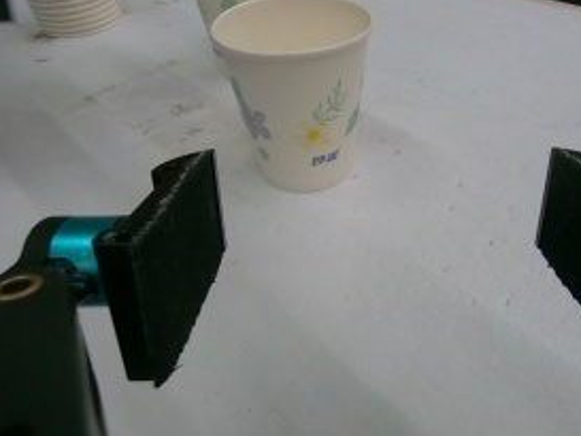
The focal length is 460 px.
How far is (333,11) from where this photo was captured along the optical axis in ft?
0.734

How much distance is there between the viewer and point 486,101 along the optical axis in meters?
0.289

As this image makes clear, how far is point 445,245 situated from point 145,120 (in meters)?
0.210

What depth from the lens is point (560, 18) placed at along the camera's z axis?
37.4cm

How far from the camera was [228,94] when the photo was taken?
0.327m

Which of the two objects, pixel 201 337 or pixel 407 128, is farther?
pixel 407 128

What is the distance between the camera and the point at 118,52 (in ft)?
1.302

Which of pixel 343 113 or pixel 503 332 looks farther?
pixel 343 113

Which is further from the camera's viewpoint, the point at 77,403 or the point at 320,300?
the point at 320,300

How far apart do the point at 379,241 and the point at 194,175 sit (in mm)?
128

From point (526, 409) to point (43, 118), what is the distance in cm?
32.9

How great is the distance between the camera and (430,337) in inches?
6.87

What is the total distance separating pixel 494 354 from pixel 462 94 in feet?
0.631

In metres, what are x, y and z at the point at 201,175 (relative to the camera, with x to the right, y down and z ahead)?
(-0.019, -0.009, 0.105)

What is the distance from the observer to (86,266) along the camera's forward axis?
0.085 meters

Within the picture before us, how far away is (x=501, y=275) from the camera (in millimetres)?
190

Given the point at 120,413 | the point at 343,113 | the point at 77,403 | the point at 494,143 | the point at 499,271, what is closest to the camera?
the point at 77,403

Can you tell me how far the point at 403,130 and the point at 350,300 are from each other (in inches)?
5.03

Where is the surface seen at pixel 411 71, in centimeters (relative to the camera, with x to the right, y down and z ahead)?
(8.9, -10.7, 32.7)

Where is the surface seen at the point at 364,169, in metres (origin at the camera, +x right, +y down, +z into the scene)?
(0.041, -0.027, 0.252)

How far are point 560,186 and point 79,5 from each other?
1.422 ft

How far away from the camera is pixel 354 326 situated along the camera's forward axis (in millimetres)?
183

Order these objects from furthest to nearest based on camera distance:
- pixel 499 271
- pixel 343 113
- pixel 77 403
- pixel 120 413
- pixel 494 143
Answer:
pixel 494 143 → pixel 343 113 → pixel 499 271 → pixel 120 413 → pixel 77 403
